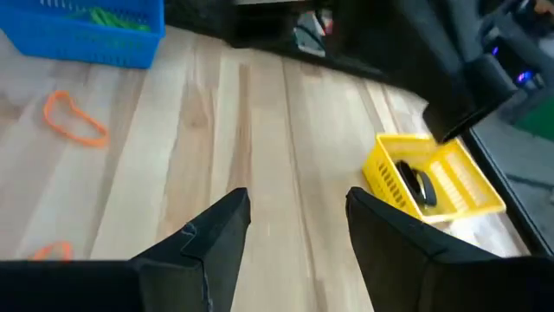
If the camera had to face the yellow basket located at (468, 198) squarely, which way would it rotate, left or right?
right

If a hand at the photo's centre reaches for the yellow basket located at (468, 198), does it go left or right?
right

